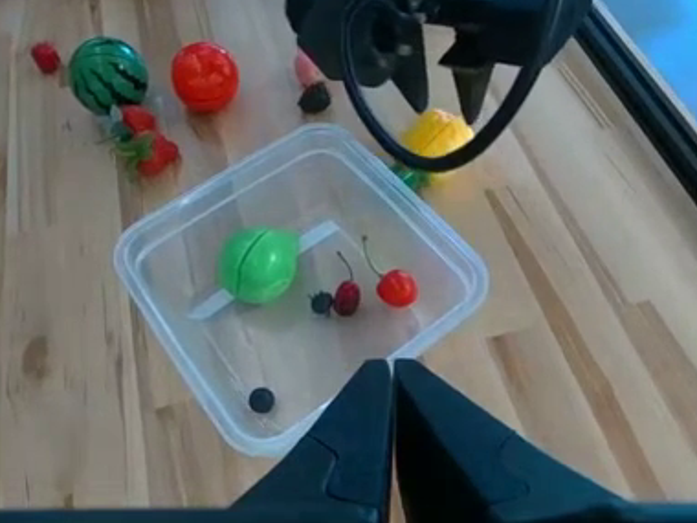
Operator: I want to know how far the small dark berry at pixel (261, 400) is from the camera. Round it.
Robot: 36 centimetres.
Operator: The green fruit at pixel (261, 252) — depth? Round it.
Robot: 37 centimetres.
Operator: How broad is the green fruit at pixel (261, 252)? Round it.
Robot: 5 centimetres.
